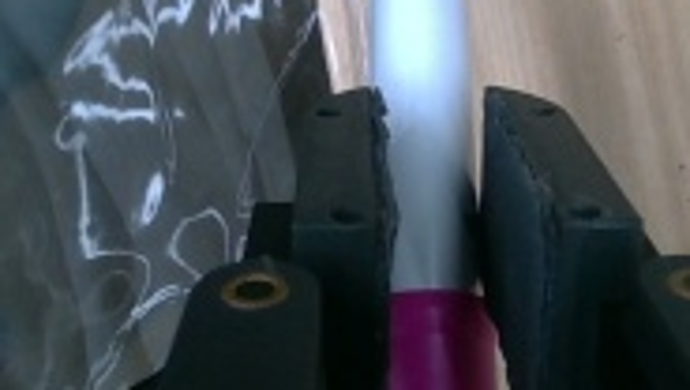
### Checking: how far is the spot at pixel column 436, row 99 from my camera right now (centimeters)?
Around 12.4 centimetres

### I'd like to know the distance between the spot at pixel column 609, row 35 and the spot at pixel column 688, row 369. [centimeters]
Around 15.8 centimetres

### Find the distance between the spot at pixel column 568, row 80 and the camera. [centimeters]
Around 21.0 centimetres

